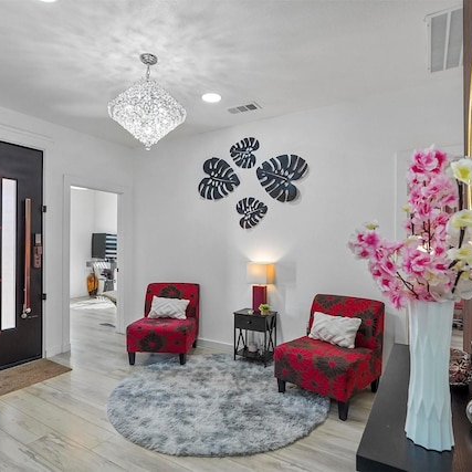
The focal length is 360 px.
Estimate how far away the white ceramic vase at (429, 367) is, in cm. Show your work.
Edge pixels: (429, 302), (429, 449)
Actual size ≈ 36.4 cm
Size in pixels = 449 - 302 = 147 px
Depth = focal length · actual size / size in pixels = 360 · 36.4 / 147 = 89.1 cm
